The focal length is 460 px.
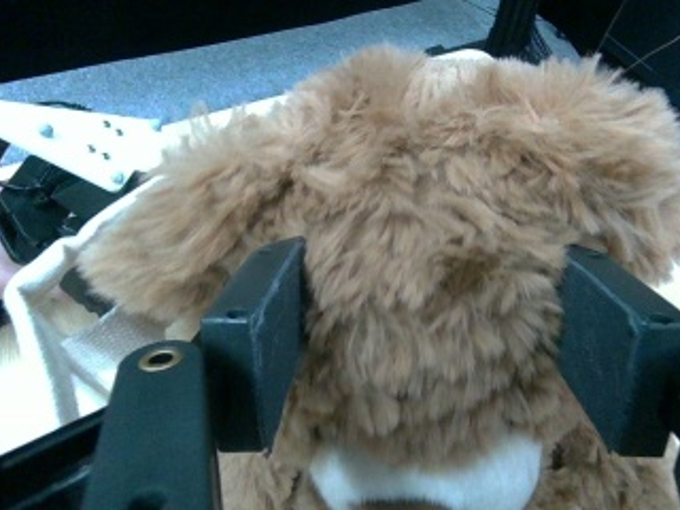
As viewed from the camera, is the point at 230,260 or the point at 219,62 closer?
the point at 230,260

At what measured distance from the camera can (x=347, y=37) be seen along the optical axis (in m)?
1.425

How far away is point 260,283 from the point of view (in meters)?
0.073

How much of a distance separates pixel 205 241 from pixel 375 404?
2.00 inches

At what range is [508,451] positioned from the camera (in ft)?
0.327

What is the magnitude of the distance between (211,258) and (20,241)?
0.213 meters

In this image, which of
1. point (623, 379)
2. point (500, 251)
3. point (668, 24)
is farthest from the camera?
point (668, 24)

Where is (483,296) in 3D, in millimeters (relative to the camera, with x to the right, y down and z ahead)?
(28, 8, 89)

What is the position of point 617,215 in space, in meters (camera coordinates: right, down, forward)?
(0.058, -0.008, 0.092)

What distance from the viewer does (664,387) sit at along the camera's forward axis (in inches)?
2.55

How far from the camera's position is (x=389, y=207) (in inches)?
3.63

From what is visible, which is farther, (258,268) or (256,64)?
(256,64)

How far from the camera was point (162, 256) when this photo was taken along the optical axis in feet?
0.352

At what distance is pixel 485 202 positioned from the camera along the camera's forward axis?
0.295 feet

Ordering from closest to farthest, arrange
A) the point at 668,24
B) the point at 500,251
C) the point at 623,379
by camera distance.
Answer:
the point at 623,379 < the point at 500,251 < the point at 668,24

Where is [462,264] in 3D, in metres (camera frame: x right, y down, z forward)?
(0.024, 0.002, 0.089)

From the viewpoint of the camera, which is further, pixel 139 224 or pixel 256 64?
pixel 256 64

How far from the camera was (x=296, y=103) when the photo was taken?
116mm

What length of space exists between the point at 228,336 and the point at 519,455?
0.074 meters

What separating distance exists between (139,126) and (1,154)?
0.091m

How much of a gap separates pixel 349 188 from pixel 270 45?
1.449m

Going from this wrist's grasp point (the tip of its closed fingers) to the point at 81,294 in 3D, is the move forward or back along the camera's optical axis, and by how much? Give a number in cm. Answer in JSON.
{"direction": "forward", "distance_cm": 16.1}

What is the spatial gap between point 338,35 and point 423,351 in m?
1.515

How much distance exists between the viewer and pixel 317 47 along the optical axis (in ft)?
4.577

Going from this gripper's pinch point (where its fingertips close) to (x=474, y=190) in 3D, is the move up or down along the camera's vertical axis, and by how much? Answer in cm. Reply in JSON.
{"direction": "up", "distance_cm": 1.9}

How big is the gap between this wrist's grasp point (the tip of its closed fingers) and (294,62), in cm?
137.0

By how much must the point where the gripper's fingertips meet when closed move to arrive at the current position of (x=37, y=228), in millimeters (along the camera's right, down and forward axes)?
(-177, -20, 144)
